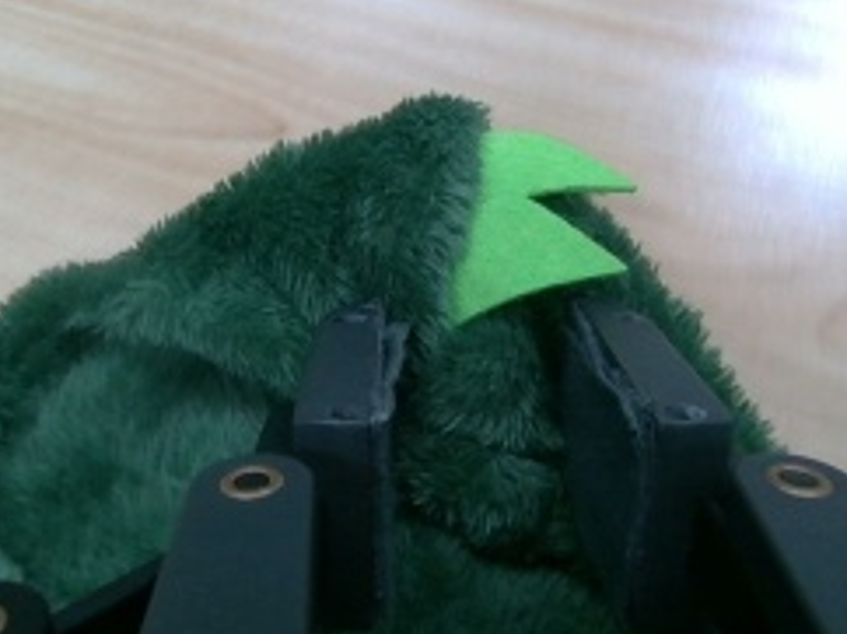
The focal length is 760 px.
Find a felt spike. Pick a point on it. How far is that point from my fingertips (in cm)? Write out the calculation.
Where the fingertips would meet: pixel (478, 366), depth ≈ 11.2 cm
Felt spike: pixel (533, 225), depth ≈ 9.9 cm
Ahead = object depth - fingertip depth = 9.9 - 11.2 = -1.3 cm
Right of the fingertips ≈ 0.6 cm
Down from the fingertips ≈ -1.9 cm
Total distance = √(ahead² + right² + down²) = √((-1.3)² + 0.6² + (-1.9)²) = 2.4 cm
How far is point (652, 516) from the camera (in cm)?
7.4
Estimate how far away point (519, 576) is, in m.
0.084
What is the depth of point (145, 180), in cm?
14.2
